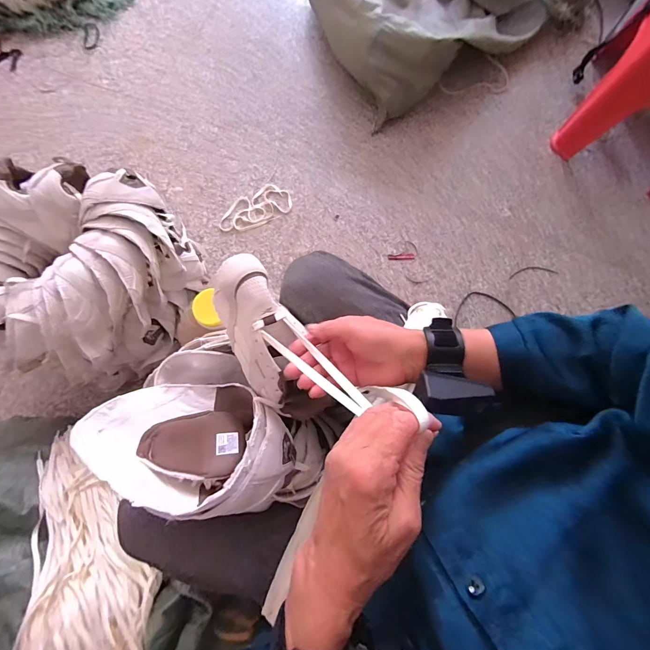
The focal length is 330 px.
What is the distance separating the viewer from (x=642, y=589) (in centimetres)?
16.0

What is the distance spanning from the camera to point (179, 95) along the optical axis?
1021 mm

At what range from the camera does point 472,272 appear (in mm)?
881

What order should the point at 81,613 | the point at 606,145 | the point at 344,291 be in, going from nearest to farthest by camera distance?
the point at 344,291 → the point at 81,613 → the point at 606,145

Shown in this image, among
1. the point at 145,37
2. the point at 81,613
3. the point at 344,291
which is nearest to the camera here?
the point at 344,291

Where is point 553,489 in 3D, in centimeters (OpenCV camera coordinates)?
(16.2, 11.6, 23.0)

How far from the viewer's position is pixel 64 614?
0.54 metres

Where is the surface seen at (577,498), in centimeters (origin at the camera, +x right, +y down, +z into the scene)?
(17.0, 11.7, 22.0)

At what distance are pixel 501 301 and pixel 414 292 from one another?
0.762 ft

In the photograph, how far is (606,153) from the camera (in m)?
0.93

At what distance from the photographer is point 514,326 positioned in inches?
12.29

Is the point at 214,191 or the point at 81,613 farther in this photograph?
the point at 214,191

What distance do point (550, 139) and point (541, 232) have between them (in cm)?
30.0

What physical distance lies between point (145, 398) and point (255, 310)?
0.18m

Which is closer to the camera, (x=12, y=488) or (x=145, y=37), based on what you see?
(x=12, y=488)

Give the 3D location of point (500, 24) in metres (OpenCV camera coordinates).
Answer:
(0.565, -0.969, 1.019)

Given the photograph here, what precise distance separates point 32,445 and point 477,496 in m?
0.84

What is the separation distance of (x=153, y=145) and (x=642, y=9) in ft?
4.68

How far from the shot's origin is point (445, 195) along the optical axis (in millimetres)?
919

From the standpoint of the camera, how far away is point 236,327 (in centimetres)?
40.6

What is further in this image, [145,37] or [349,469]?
[145,37]

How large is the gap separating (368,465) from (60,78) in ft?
4.96

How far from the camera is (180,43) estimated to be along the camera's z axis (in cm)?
104.8
